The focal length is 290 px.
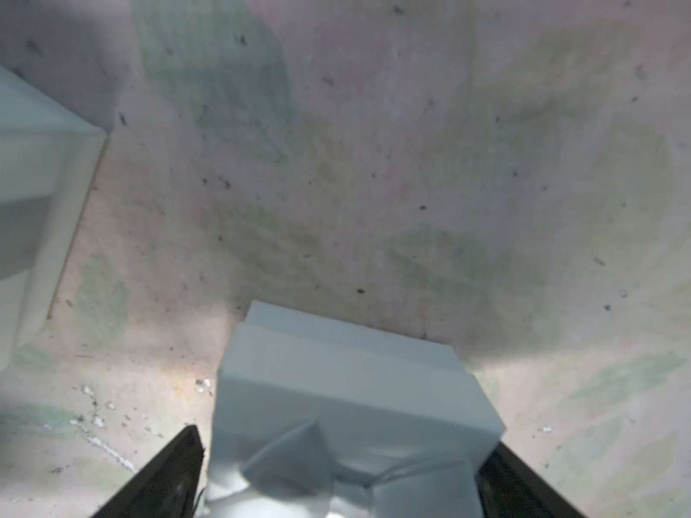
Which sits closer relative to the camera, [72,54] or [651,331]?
[72,54]

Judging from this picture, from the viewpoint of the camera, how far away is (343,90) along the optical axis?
3.03 inches

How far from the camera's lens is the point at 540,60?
0.078 meters

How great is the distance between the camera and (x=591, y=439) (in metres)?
0.131

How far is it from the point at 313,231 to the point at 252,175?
0.076ft

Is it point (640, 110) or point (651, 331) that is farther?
point (651, 331)

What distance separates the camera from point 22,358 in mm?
98

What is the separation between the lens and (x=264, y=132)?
79mm

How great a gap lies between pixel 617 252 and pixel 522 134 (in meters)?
0.051

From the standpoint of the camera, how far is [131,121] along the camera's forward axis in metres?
0.075

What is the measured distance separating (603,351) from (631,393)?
0.088 ft

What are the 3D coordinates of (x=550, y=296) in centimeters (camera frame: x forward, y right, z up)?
(10.3, 6.9, -1.2)

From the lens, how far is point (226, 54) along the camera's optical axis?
0.072 m

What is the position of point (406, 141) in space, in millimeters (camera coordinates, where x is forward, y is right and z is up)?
(82, 16, 30)

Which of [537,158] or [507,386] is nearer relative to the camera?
[537,158]

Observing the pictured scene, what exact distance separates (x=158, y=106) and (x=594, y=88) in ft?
0.373

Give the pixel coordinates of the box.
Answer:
(346, 385)

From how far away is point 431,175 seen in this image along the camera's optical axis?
0.283ft
